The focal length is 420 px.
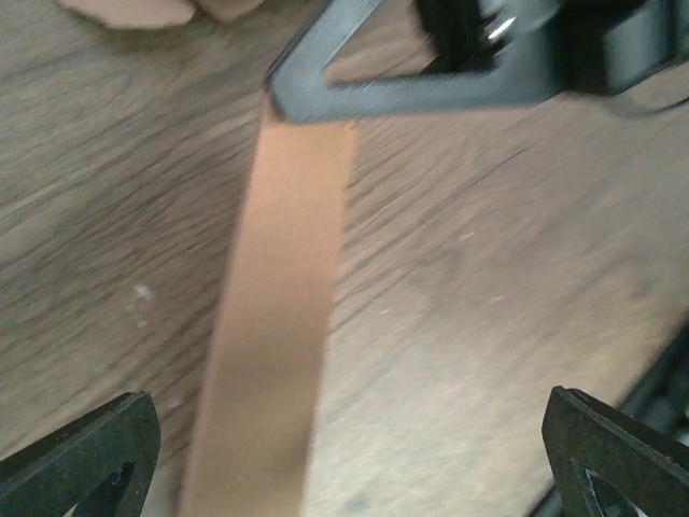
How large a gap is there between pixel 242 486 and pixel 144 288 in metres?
0.157

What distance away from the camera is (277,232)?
125 mm

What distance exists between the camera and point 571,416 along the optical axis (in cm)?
8.3

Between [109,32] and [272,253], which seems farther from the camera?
[109,32]

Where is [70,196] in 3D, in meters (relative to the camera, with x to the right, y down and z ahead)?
(-0.155, -0.036, 0.232)

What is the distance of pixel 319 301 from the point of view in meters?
0.125

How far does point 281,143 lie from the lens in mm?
129

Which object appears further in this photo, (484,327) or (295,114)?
(484,327)

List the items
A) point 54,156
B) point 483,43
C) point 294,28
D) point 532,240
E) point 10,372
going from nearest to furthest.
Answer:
point 483,43 < point 10,372 < point 54,156 < point 294,28 < point 532,240

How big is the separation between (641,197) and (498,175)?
0.144 meters

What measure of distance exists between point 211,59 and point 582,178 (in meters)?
0.296

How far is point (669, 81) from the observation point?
0.394 metres

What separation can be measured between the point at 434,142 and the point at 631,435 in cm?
26.5

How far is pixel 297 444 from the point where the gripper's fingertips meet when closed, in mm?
31

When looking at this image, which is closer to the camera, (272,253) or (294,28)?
(272,253)

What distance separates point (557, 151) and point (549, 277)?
4.14 inches

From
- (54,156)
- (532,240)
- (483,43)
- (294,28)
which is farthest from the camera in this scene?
(532,240)

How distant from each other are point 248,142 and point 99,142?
8.4 cm

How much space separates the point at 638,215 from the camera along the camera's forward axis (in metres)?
0.354

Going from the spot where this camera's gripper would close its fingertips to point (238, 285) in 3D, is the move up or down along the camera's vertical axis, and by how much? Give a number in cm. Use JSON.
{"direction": "up", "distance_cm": 2.8}

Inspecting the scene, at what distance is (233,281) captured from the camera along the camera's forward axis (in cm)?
12.0

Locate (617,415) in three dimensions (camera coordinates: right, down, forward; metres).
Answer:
(0.049, 0.028, 0.075)

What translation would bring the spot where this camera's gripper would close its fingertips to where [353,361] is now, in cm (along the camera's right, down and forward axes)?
(0.2, 2.7, 16.8)

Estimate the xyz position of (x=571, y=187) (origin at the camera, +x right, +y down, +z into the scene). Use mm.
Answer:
(179, -60, 337)

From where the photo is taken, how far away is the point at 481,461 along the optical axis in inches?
10.89

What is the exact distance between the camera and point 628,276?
13.39 inches

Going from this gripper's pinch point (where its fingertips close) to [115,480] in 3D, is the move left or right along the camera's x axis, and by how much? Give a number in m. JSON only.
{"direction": "left", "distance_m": 0.046}
